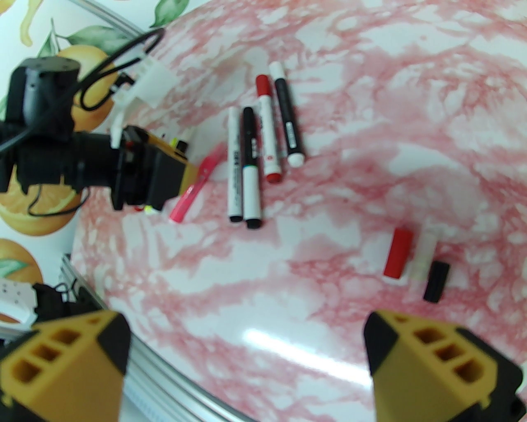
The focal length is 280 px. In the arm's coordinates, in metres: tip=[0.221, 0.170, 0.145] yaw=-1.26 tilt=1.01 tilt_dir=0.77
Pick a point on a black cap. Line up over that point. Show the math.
Black cap: at (438, 274)
Going straight down, the gripper lands at: (353, 311)
Error right in the image: about 0.073 m
Error up in the image: about 0.019 m
Image right, in the arm's axes = (cos(yaw), sin(yaw)) = (cos(-1.26), sin(-1.26)) = (0.306, -0.952)
Image up, in the arm's axes = (-sin(yaw), cos(yaw)) = (0.952, 0.306)
Move = error right * image right + error up * image up = 0.073 * (0.306, -0.952) + 0.019 * (0.952, 0.306) = (0.040, -0.064) m
Target = tip + move = (0.221, 0.170) + (0.040, -0.064) = (0.261, 0.106) m
Length of the move = sqrt(0.040^2 + (-0.064)^2) = 0.075 m
Lined up before moving (within 0.02 m)? 0.075 >= 0.02, so no
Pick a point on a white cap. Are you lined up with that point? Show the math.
White cap: at (275, 68)
Going straight down, the gripper lands at: (353, 311)
Error right in the image: about -0.046 m
Error up in the image: about 0.273 m
Image right, in the arm's axes = (cos(yaw), sin(yaw)) = (cos(-1.26), sin(-1.26)) = (0.306, -0.952)
Image up, in the arm's axes = (-sin(yaw), cos(yaw)) = (0.952, 0.306)
Move = error right * image right + error up * image up = -0.046 * (0.306, -0.952) + 0.273 * (0.952, 0.306) = (0.246, 0.127) m
Target = tip + move = (0.221, 0.170) + (0.246, 0.127) = (0.467, 0.297) m
Length of the move = sqrt(0.246^2 + 0.127^2) = 0.277 m
Lined up (within 0.02 m)? 0.277 >= 0.02, so no
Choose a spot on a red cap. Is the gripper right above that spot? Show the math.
Red cap: at (262, 79)
Going straight down, the gripper lands at: (353, 311)
Error right in the image: about -0.065 m
Error up in the image: about 0.263 m
Image right, in the arm's axes = (cos(yaw), sin(yaw)) = (cos(-1.26), sin(-1.26)) = (0.306, -0.952)
Image up, in the arm's axes = (-sin(yaw), cos(yaw)) = (0.952, 0.306)
Move = error right * image right + error up * image up = -0.065 * (0.306, -0.952) + 0.263 * (0.952, 0.306) = (0.230, 0.142) m
Target = tip + move = (0.221, 0.170) + (0.230, 0.142) = (0.451, 0.312) m
Length of the move = sqrt(0.230^2 + 0.142^2) = 0.270 m
Lined up (within 0.02 m)? 0.270 >= 0.02, so no
